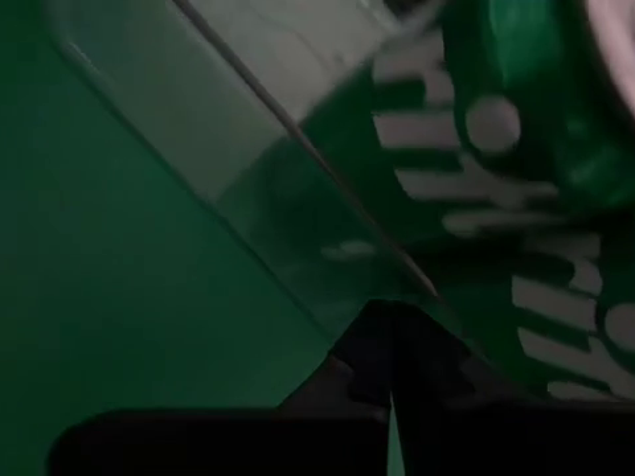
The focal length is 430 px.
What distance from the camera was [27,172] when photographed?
14.4 centimetres

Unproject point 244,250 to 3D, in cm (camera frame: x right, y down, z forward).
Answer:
(-2.9, 0.5, 17.4)

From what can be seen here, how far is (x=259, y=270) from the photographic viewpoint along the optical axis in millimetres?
175

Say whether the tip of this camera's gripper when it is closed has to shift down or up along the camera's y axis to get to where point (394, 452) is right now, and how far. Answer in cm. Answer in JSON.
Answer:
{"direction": "down", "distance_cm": 7.5}

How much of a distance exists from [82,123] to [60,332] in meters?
0.07

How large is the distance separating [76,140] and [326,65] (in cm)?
12.0

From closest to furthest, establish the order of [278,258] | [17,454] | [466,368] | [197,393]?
[466,368], [17,454], [197,393], [278,258]

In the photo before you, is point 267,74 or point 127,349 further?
point 267,74

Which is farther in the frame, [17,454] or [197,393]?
[197,393]

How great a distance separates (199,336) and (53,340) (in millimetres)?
45

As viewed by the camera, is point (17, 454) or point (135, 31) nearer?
point (17, 454)

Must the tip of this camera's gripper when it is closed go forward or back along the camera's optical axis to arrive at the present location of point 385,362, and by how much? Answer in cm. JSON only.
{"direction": "back", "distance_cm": 3.9}

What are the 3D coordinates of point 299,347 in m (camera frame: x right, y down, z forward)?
(-0.007, 0.045, 0.177)

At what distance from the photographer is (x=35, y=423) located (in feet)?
0.43

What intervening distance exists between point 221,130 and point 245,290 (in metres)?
0.07

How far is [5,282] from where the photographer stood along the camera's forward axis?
0.444 ft

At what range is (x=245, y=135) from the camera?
0.604 feet

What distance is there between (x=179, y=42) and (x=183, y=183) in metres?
0.06

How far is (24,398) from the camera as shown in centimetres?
13.2

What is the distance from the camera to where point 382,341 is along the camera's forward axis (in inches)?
3.06

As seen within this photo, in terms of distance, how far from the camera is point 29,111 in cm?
14.7

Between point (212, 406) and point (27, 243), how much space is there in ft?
0.27

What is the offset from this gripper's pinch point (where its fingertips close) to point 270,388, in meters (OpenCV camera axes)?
(-0.034, 0.039, 0.060)

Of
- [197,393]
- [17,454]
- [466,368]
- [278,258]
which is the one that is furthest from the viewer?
[278,258]

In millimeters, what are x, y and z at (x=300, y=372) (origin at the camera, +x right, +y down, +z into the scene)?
(-7, 55, 175)

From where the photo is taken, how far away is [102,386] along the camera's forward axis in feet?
0.47

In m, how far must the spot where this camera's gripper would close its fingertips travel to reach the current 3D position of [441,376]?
0.04
